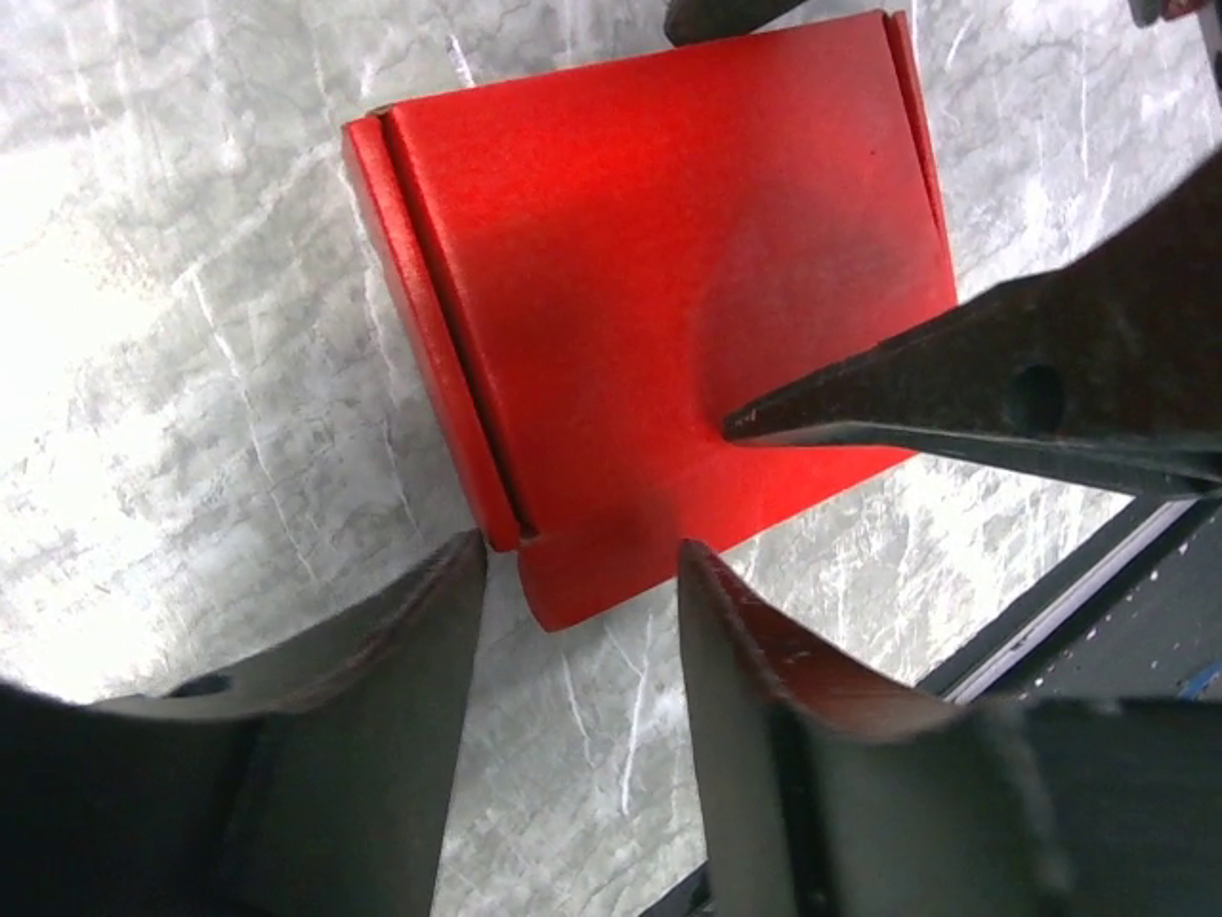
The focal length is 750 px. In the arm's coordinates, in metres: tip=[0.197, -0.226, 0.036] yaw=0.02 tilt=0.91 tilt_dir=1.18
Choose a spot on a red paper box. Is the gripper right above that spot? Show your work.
Red paper box: at (638, 243)
Spot straight below the gripper: (578, 552)
Offset right in the image: about 0.010 m
Offset up in the image: about 0.061 m
Image right, in the arm's axes = (cos(yaw), sin(yaw)) = (cos(0.02), sin(0.02)) = (1.000, 0.020)
Image up, in the arm's axes = (-sin(yaw), cos(yaw)) = (-0.020, 1.000)
Move = offset right * image right + offset up * image up = 0.010 * (1.000, 0.020) + 0.061 * (-0.020, 1.000) = (0.009, 0.061) m
New position = tip + move = (0.197, -0.226) + (0.009, 0.061) = (0.206, -0.165) m
Length of the move = sqrt(0.009^2 + 0.061^2) = 0.062 m
Lined up (within 0.02 m)? 0.062 >= 0.02, so no
